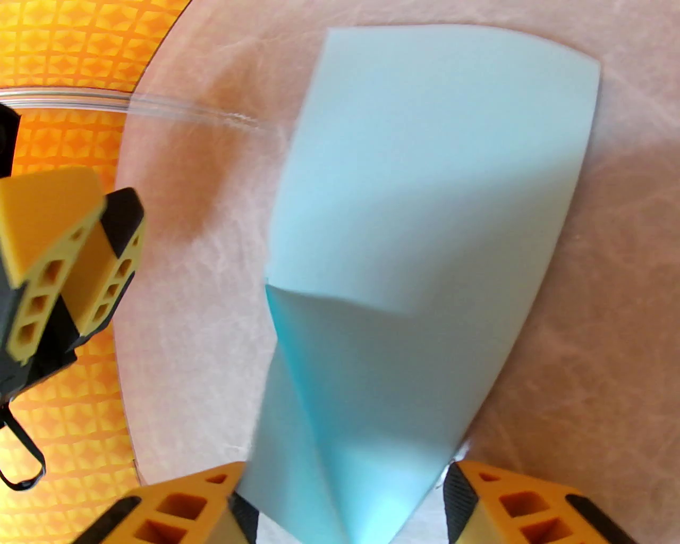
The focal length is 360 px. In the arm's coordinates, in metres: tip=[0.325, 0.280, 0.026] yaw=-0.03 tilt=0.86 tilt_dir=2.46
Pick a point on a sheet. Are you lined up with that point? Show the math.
Sheet: at (425, 159)
Where the gripper would land if lowered straight down: (392, 446)
Offset right in the image ≈ 0.011 m
Offset up in the image ≈ 0.087 m
Image right, in the arm's axes = (cos(yaw), sin(yaw)) = (cos(-0.03), sin(-0.03)) = (1.000, -0.030)
Image up, in the arm's axes = (-sin(yaw), cos(yaw)) = (0.030, 1.000)
Move = offset right × image right + offset up × image up = 0.011 × (1.000, -0.030) + 0.087 × (0.030, 1.000) = (0.014, 0.087) m
New position = tip + move = (0.325, 0.280) + (0.014, 0.087) = (0.339, 0.367) m
Distance to move = √(0.014² + 0.087²) = 0.088 m
Lined up (within 0.02 m)? 0.088 ≥ 0.02, so no
